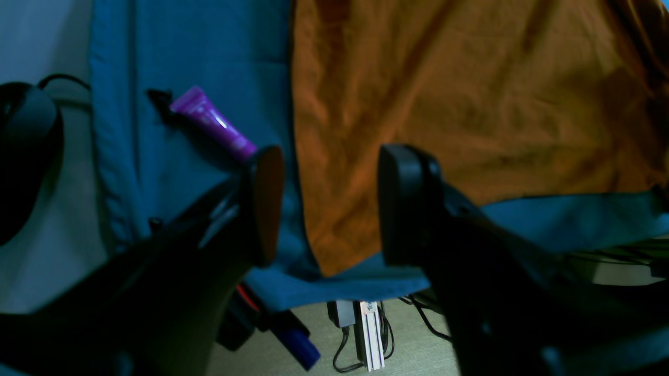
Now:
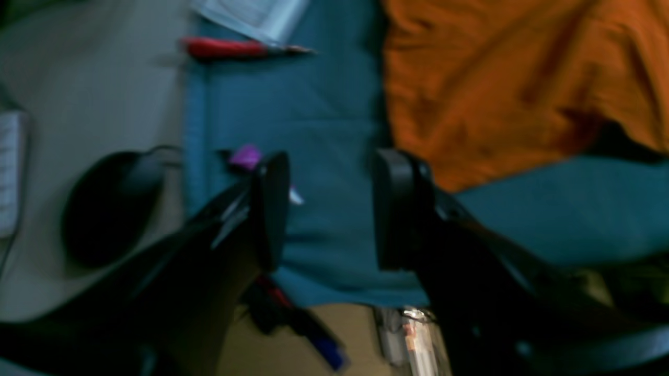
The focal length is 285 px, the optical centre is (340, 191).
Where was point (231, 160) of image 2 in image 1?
[171, 107]
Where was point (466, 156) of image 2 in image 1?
[463, 128]
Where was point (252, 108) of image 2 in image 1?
[201, 35]
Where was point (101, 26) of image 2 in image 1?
out of view
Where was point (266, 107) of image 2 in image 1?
[222, 36]
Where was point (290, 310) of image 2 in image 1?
[255, 313]
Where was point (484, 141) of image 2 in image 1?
[483, 112]
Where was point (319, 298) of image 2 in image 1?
[292, 295]
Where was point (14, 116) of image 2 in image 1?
out of view
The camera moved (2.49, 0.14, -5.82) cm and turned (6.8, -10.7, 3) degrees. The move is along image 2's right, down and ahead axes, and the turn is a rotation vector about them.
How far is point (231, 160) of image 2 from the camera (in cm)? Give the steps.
Same point in image 1: (171, 107)
Lens distortion: small
Corrected for the turn = (171, 107) rotated by (-6.8, 10.7, -3) degrees = (237, 155)
Parallax in x = 237 - 231 = 6 px, too small to triangulate
Depth by eye: about 28.3 cm
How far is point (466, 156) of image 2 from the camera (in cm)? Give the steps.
Same point in image 1: (463, 128)
Lens distortion: small
Corrected for the turn = (463, 128) rotated by (-6.8, 10.7, -3) degrees = (526, 150)
Parallax in x = 526 - 466 = 60 px
Pixels from centre = 526 - 340 = 186 px
Depth = (focal length * move right - pixels from centre * move ahead) / parallax = (285 * 2.49 - 186 * (-5.82)) / 60 = (709.65 - (-1082.52)) / 60 = 1792.17 / 60 = 29.9 cm
